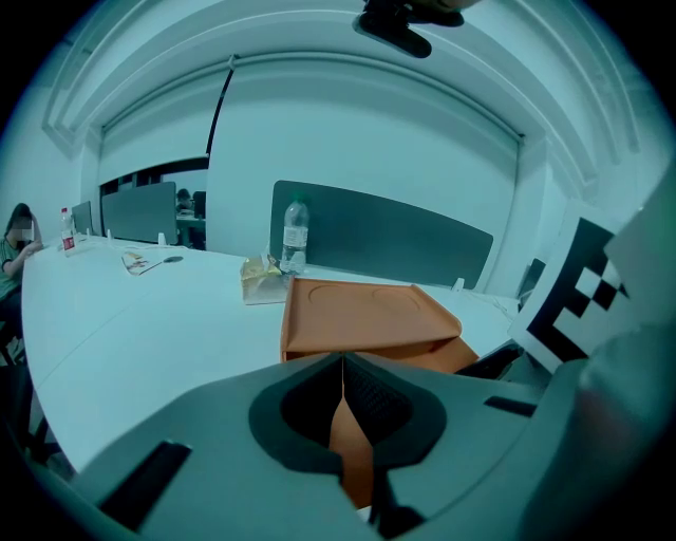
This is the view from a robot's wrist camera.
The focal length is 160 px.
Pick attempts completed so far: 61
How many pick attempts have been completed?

61 pick attempts

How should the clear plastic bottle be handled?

Grip it gently and keep it upright.

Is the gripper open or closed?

The gripper looks closed or nearly closed, with its fingertips meeting.

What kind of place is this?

An office-like room with white tables.

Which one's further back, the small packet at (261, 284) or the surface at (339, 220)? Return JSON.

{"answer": "surface at (339, 220)"}

